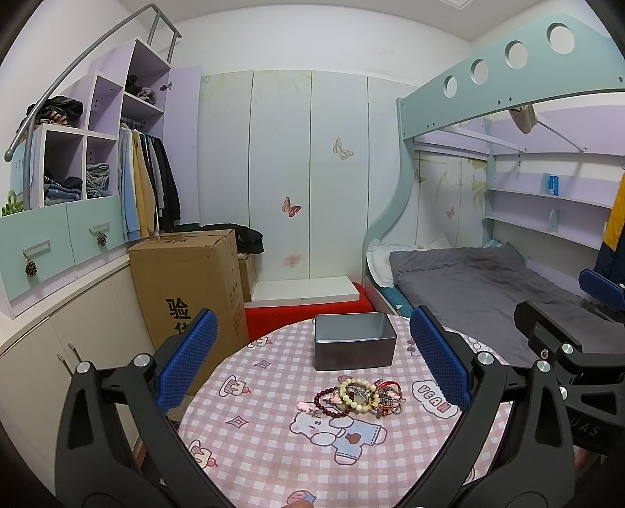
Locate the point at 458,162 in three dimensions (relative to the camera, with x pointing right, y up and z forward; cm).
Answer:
(112.0, 60.6, 156.3)

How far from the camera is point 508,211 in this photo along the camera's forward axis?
4.694 ft

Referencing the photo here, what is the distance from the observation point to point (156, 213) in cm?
109.3

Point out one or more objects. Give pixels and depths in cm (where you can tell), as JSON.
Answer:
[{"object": "round table", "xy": [273, 460]}, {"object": "open grey metal tin", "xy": [353, 345], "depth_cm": 37.1}, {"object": "tall cardboard box", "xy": [191, 281], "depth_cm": 84.7}, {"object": "red step", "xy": [305, 310], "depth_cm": 130.9}]

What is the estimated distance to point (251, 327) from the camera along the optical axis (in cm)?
128.9

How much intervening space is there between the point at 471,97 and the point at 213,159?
1486 millimetres

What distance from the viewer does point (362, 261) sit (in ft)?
5.466

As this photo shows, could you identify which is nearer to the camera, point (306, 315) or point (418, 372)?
point (418, 372)

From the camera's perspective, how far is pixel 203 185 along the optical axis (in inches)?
56.40

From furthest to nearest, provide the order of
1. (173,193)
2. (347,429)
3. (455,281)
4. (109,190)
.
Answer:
(173,193) → (455,281) → (109,190) → (347,429)

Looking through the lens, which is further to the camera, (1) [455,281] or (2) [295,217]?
(2) [295,217]

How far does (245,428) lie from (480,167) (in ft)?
7.107

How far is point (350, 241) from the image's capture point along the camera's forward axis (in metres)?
1.626

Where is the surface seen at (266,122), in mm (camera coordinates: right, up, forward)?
(-300, 753, 1395)

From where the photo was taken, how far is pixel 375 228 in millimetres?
1600

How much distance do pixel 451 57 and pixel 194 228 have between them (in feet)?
8.072

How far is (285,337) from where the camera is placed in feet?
1.592

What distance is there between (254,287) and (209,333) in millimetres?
1400
